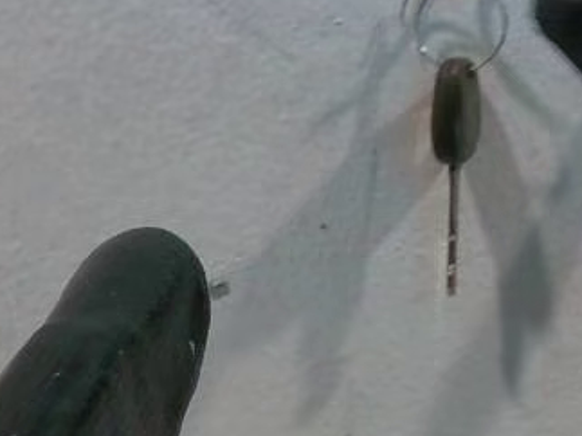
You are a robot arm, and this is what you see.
(1) the depth at the surface at (x=224, y=177)?
Solution: Its depth is about 25.4 cm.
(2) The surface at (x=33, y=370) is less than 3 cm from camera, true? Answer yes or no.
Solution: No
(3) what is distance of the surface at (x=206, y=215) to the camera
Solution: The surface at (x=206, y=215) sits about 25.7 cm away.
(4) In this photo, does the surface at (x=469, y=136) lie less than 50 cm from the point the shot was taken from? Answer yes or no.
Solution: Yes
(5) which one closer to camera, the surface at (x=510, y=56) or the surface at (x=155, y=386)?
Solution: Pretty sure it's the surface at (x=155, y=386).
(6) What's the distance to the surface at (x=58, y=343) from the camera position?
Solution: It's about 7.6 cm away.
